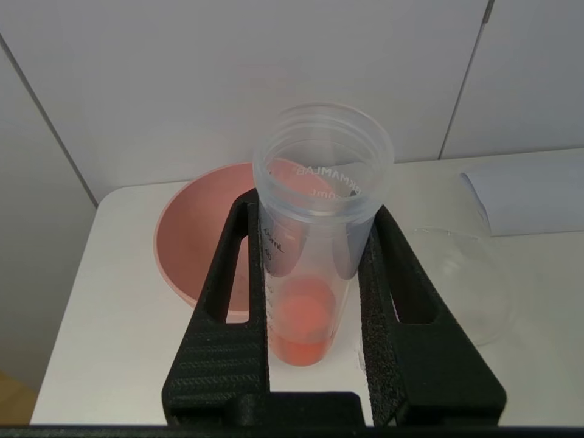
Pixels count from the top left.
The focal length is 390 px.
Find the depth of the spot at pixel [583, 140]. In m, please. 0.456
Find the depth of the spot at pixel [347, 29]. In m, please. 0.331
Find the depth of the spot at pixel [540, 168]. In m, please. 0.434
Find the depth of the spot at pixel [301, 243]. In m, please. 0.100
